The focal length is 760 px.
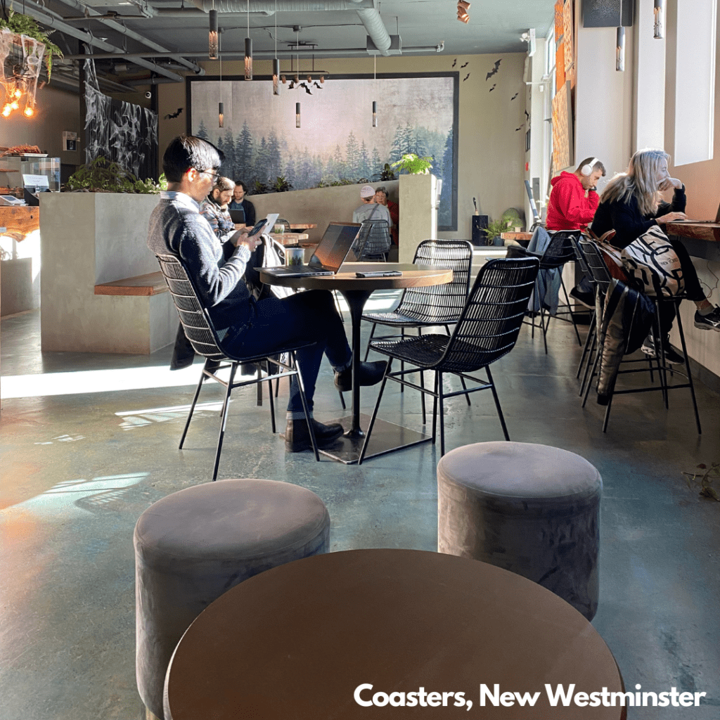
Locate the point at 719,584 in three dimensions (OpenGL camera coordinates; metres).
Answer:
(0.99, -0.62, -2.10)

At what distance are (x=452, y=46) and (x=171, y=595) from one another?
48.9ft

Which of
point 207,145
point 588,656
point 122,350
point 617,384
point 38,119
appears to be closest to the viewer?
point 588,656

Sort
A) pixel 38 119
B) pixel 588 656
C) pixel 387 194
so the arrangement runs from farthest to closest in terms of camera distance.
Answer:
pixel 38 119 → pixel 387 194 → pixel 588 656

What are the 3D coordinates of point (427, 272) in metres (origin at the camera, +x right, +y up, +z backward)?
(0.30, 0.39, -3.37)

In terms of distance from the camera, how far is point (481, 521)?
5.80ft

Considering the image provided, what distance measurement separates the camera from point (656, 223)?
4.51 meters

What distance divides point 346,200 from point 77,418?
872 centimetres

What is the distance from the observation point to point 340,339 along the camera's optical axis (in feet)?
10.8

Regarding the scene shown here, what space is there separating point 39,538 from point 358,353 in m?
1.51

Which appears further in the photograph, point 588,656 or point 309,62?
point 309,62

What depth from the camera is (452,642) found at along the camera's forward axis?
3.13 feet

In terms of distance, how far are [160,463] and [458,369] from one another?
1.29 metres

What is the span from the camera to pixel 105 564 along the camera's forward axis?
2.24m

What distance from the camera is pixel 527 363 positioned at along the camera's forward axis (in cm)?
538

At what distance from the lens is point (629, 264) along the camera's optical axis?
12.9 ft

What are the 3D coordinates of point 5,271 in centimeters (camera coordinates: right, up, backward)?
(-348, 87, -748)

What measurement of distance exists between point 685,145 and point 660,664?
15.5 feet

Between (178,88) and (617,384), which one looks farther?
(178,88)

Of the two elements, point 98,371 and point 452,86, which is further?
point 452,86

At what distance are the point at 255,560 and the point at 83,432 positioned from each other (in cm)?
247

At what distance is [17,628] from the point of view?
6.20 feet

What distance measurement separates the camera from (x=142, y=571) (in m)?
1.51
